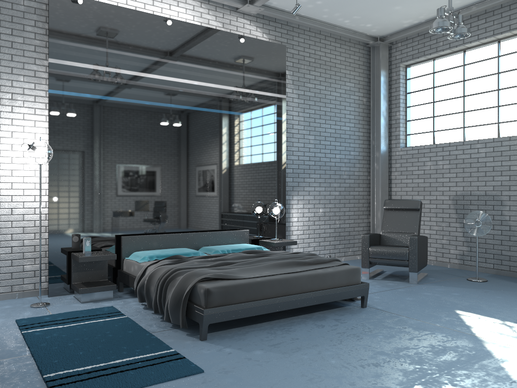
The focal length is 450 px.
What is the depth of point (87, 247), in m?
5.041
